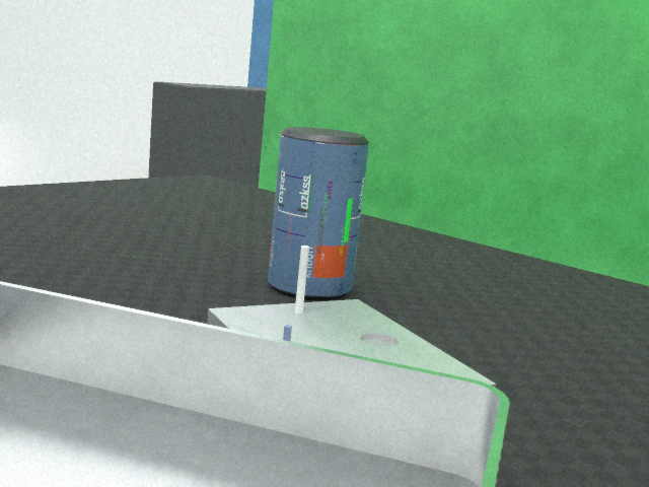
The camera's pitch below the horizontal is 13 deg.
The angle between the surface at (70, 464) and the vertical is 90 deg.
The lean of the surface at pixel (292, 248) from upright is 0 deg.
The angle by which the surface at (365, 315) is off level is 0 deg.
